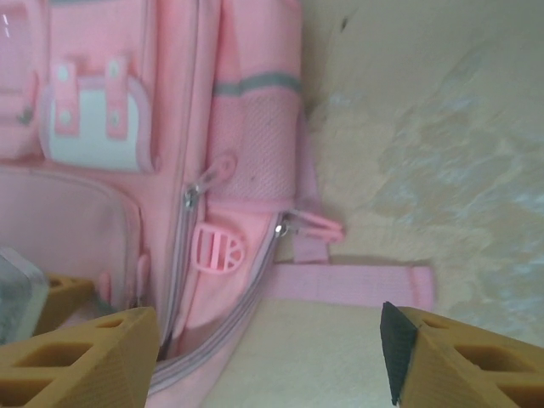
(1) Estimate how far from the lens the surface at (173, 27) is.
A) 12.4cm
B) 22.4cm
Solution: B
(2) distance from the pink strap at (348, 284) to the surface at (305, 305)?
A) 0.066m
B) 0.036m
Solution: B
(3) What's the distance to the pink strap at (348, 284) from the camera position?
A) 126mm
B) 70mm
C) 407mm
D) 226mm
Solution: D
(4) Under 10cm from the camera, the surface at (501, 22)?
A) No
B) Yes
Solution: A
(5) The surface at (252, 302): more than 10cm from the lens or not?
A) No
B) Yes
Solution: B
